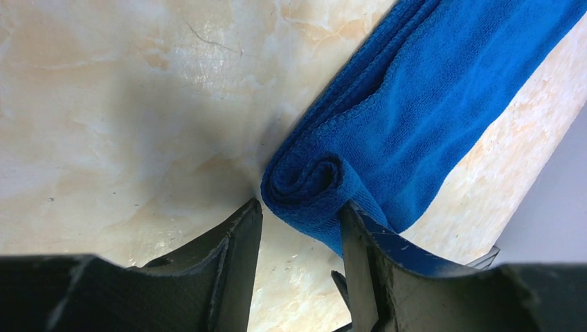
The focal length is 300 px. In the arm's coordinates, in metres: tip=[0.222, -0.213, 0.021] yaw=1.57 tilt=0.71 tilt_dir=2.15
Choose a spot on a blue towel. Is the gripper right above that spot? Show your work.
Blue towel: at (428, 82)
Spot straight below the gripper: (298, 204)
Gap right in the image ≈ 0.095 m
Gap up in the image ≈ 0.048 m
Image right, in the arm's axes = (cos(yaw), sin(yaw)) = (cos(1.57), sin(1.57)) = (0.001, 1.000)
Image up, in the arm's axes = (-sin(yaw), cos(yaw)) = (-1.000, 0.001)
Move = gap right × image right + gap up × image up = 0.095 × (0.001, 1.000) + 0.048 × (-1.000, 0.001) = (-0.048, 0.095) m
Target = tip + move = (0.222, -0.213) + (-0.048, 0.095) = (0.174, -0.118) m
Length of the move = √((-0.048)² + 0.095²) = 0.106 m
Lined up (within 0.02 m)? 0.106 ≥ 0.02, so no
